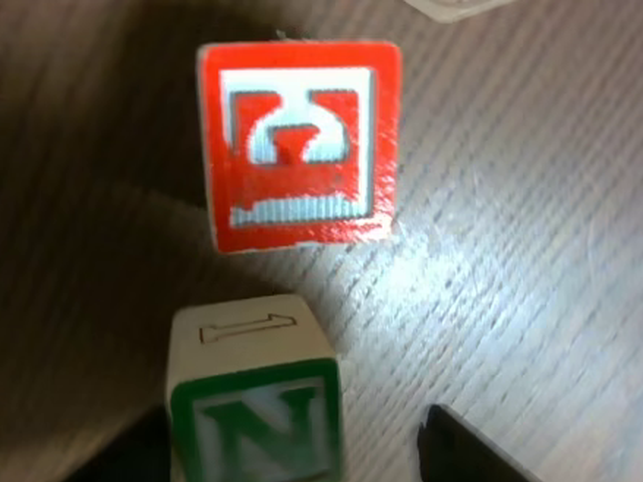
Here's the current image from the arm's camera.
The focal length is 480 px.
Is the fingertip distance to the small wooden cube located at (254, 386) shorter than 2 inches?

Yes

